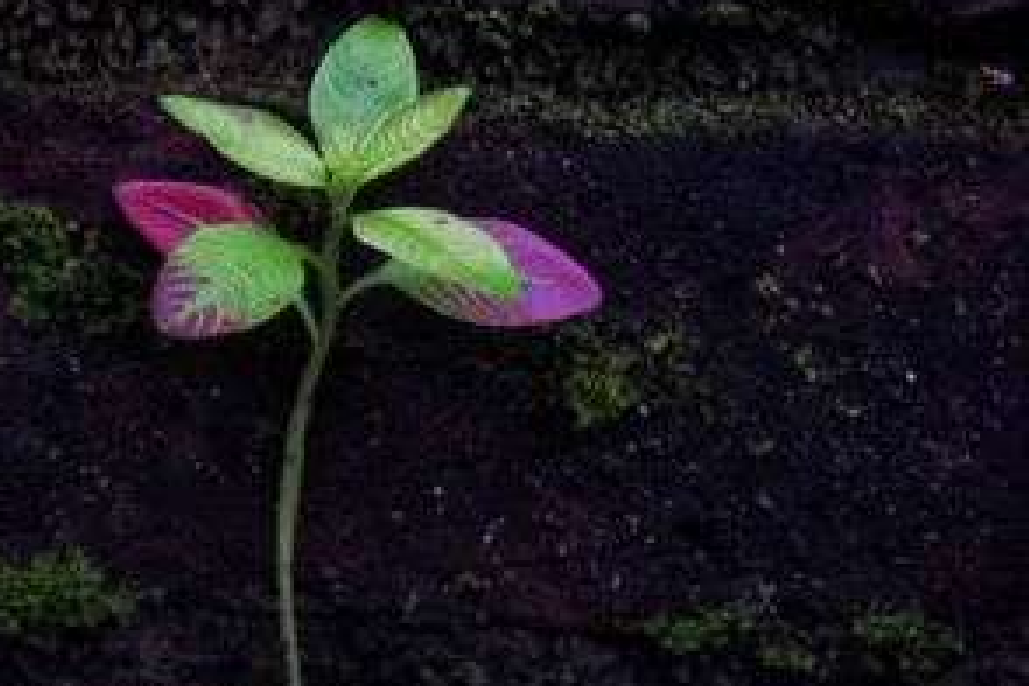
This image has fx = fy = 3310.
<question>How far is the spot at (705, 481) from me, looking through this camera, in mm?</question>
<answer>Maybe 390 mm.</answer>
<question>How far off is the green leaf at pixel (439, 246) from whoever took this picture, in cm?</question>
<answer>Roughly 36.8 cm.</answer>
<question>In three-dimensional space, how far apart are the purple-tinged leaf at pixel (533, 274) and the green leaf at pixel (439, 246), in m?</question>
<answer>Straight line: 0.017 m.</answer>
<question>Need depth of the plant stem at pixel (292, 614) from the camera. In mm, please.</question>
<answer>Roughly 382 mm.</answer>
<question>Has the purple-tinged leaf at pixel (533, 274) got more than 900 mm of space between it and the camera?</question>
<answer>no</answer>
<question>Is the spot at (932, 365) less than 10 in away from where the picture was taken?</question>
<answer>no</answer>
